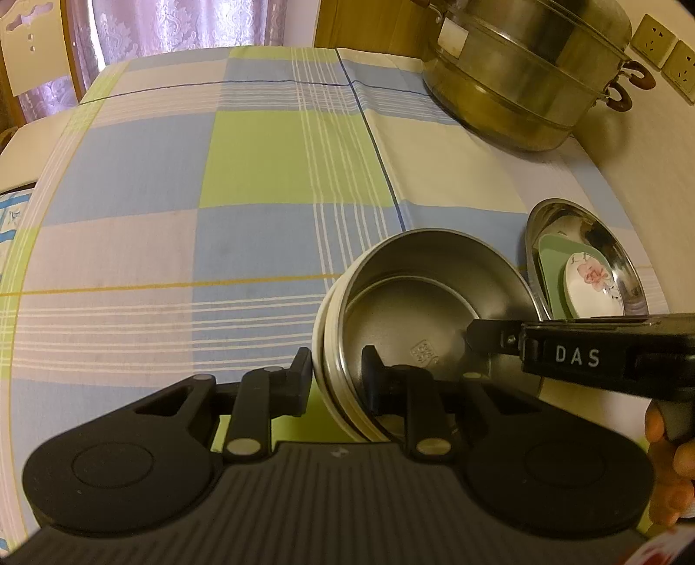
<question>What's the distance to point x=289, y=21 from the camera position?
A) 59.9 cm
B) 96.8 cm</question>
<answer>B</answer>
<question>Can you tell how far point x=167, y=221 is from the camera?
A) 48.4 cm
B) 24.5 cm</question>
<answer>B</answer>
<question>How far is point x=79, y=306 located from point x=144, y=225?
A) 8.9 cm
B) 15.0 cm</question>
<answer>A</answer>
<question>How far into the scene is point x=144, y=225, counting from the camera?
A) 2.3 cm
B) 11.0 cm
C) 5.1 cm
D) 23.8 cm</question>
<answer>D</answer>
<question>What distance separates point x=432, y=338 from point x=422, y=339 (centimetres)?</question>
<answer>0.7 cm</answer>
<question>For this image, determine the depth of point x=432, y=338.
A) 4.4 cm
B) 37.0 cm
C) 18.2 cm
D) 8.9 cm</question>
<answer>C</answer>
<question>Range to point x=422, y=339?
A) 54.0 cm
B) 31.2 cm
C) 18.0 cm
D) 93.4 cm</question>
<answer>C</answer>
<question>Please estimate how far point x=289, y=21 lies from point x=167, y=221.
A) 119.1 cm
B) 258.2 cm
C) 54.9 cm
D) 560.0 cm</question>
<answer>A</answer>
